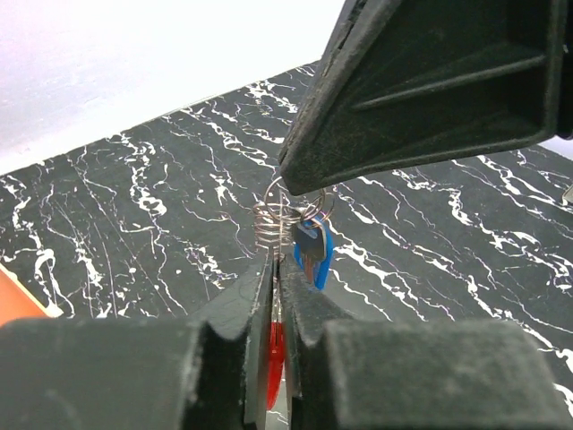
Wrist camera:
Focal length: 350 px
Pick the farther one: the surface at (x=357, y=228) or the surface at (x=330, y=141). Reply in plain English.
Of the surface at (x=357, y=228) and the surface at (x=330, y=141), the more remote from the camera is the surface at (x=357, y=228).
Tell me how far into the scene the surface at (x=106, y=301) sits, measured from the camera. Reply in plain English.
Judging by eye, the surface at (x=106, y=301) is 34.5 cm from the camera.
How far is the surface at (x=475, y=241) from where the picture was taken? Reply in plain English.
From the viewpoint of this photo, the surface at (x=475, y=241) is 41.3 cm away.
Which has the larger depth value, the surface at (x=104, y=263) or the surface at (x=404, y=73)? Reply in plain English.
When the surface at (x=104, y=263) and the surface at (x=404, y=73) are compared by camera distance, the farther is the surface at (x=104, y=263).
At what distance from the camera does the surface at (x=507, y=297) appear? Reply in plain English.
Looking through the camera, the surface at (x=507, y=297) is about 36.2 cm away.
